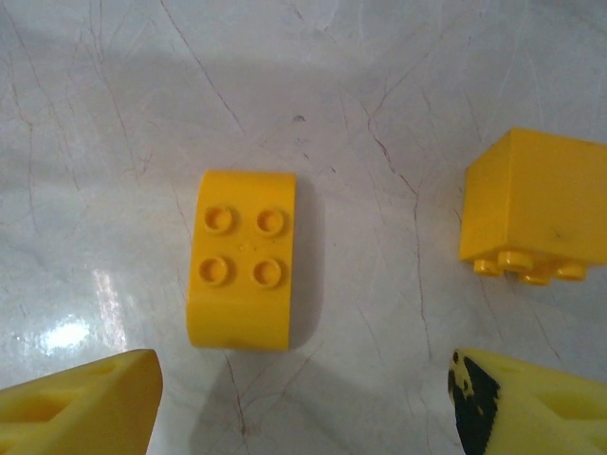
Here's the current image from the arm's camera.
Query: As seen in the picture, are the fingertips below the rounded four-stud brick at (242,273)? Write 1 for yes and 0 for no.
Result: 1
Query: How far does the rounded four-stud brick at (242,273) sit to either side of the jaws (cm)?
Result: left: 2 cm
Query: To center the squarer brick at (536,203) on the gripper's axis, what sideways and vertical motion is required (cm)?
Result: right: 7 cm, up: 3 cm
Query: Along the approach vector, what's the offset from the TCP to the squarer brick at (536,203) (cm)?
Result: 3 cm
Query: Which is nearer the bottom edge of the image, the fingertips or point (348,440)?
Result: point (348,440)
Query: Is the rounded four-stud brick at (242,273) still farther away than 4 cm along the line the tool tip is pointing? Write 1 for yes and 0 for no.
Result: 0
